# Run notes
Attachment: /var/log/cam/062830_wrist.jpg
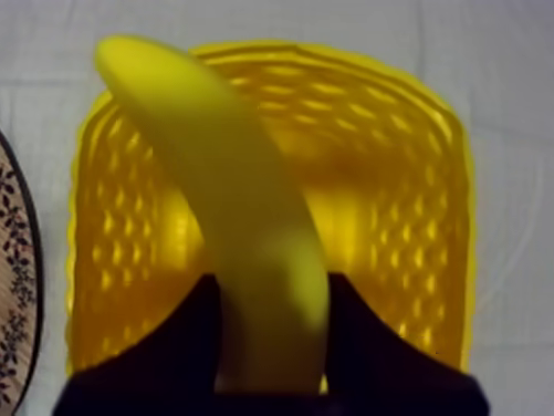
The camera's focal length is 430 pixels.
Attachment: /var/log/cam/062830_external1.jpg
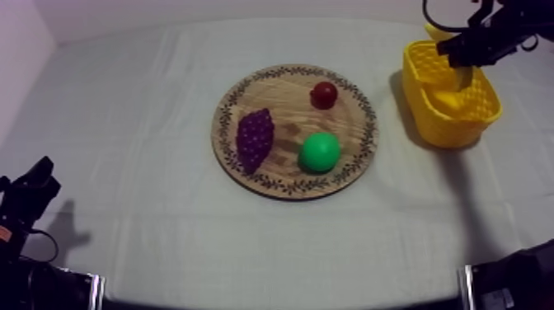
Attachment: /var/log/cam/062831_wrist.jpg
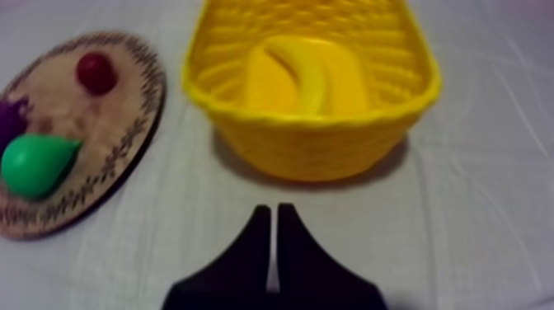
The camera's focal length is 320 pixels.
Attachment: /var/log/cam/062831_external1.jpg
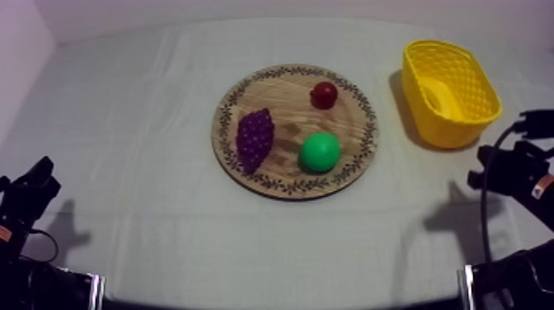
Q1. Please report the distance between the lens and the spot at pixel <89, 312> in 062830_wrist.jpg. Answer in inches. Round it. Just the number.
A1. 7

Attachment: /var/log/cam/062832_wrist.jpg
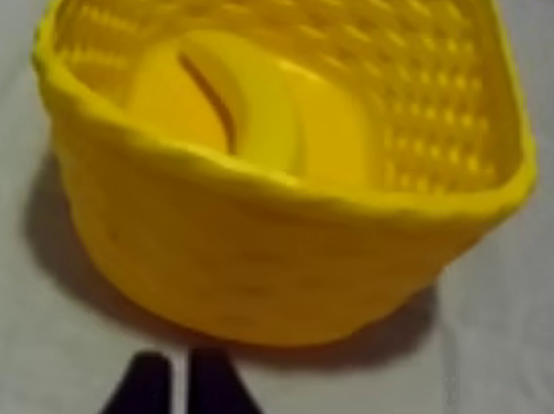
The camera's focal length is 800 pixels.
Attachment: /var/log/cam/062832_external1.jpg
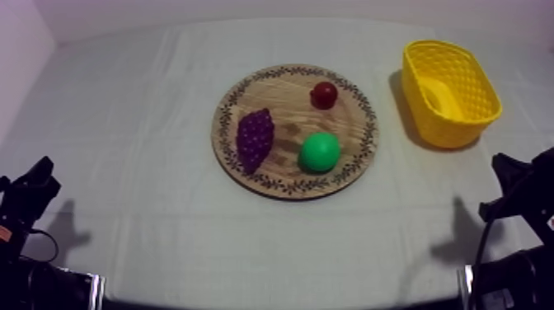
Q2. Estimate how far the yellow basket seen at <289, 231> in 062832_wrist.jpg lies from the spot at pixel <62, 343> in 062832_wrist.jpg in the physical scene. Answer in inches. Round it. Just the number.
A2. 4

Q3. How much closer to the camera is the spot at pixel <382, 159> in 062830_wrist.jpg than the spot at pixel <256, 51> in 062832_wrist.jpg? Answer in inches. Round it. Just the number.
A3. 7

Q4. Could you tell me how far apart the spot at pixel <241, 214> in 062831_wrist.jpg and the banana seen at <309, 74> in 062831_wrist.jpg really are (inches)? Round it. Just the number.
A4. 6

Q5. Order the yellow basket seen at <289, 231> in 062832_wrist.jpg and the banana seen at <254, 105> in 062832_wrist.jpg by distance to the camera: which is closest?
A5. yellow basket

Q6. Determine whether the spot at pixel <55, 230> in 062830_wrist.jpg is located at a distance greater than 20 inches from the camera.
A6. No

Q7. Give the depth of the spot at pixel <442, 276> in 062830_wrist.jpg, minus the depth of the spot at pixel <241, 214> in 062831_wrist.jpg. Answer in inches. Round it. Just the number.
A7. -2

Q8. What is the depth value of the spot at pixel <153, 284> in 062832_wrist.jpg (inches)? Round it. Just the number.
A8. 11

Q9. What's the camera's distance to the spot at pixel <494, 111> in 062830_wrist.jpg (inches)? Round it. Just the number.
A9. 12

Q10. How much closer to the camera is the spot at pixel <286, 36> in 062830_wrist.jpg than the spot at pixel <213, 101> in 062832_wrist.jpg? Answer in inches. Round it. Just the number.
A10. 4

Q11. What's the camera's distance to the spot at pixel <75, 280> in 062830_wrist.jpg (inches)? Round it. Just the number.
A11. 6

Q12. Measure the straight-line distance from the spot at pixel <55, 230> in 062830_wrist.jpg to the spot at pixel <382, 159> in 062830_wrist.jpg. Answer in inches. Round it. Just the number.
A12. 8

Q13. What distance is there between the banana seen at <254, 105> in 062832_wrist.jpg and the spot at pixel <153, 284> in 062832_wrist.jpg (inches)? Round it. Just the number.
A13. 5

